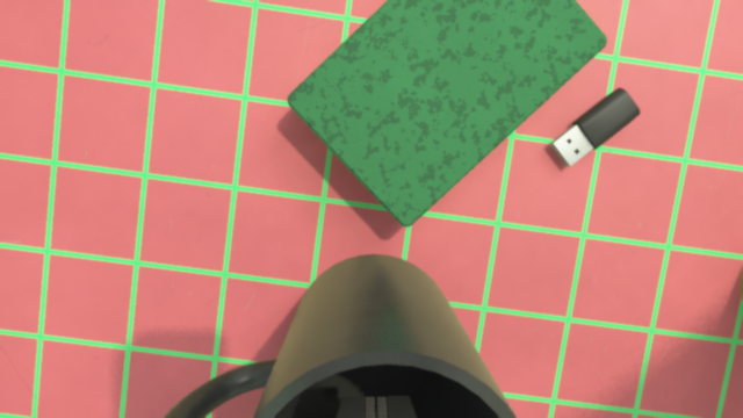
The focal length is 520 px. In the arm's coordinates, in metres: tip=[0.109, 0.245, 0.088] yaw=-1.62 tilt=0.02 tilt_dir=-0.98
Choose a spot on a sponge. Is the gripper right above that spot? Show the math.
Sponge: at (440, 89)
Where the gripper would land: (370, 323)
Error right in the picture ≈ 0.025 m
Error up in the picture ≈ 0.093 m
Picture right, in the arm's axes = (cos(yaw), sin(yaw)) = (cos(-1.62), sin(-1.62)) = (-0.049, -0.999)
Picture up, in the arm's axes = (-sin(yaw), cos(yaw)) = (0.999, -0.049)
Move = error right * picture right + error up * picture up = 0.025 * (-0.049, -0.999) + 0.093 * (0.999, -0.049) = (0.092, -0.030) m
Target = tip + move = (0.109, 0.245) + (0.092, -0.030) = (0.201, 0.215) m
Distance to move = sqrt(0.092^2 + (-0.030)^2) = 0.097 m
Lined up (within 0.02 m)? 0.097 >= 0.02, so no
